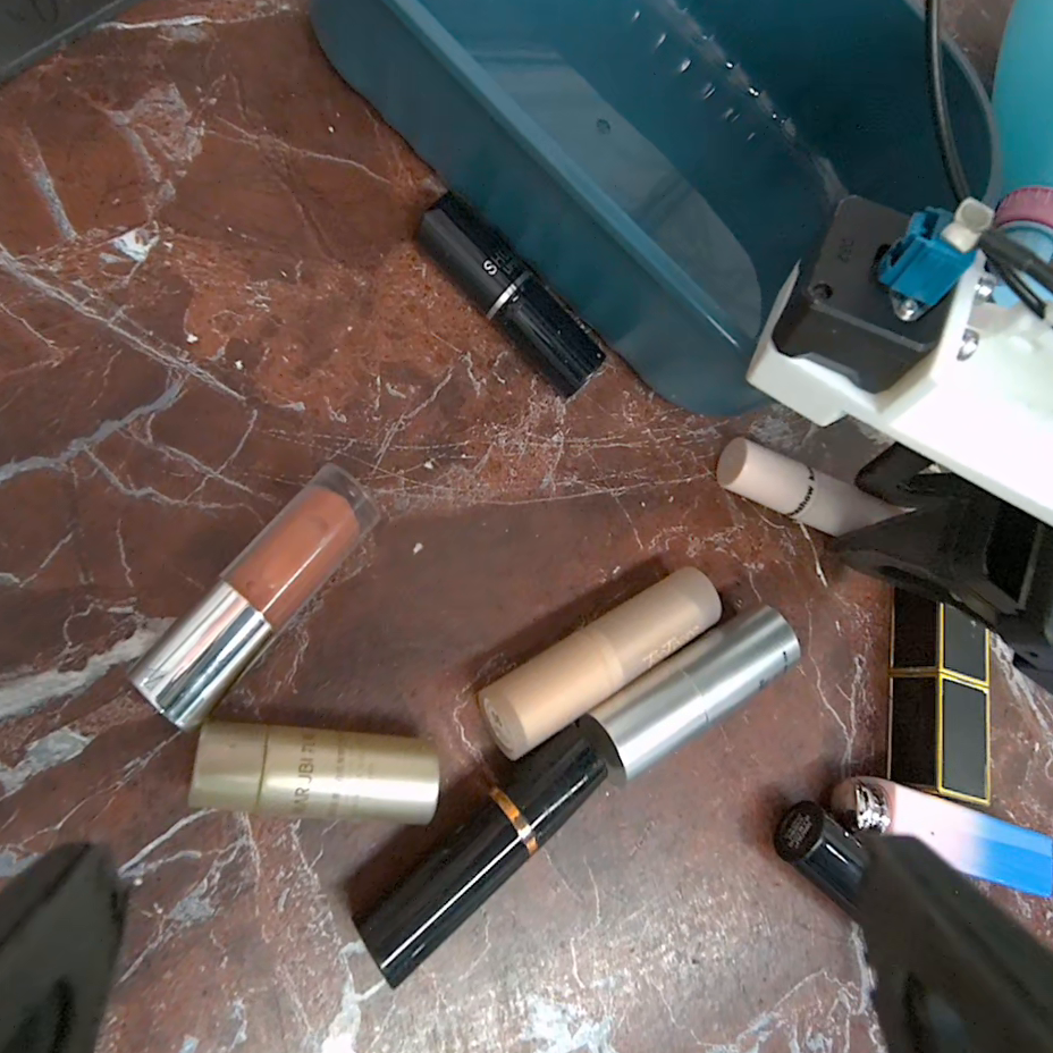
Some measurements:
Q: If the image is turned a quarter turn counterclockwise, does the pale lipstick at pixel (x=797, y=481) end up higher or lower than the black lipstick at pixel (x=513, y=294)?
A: Higher.
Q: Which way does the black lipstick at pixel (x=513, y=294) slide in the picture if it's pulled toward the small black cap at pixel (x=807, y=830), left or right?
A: Right.
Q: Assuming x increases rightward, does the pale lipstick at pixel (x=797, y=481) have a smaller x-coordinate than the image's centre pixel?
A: No.
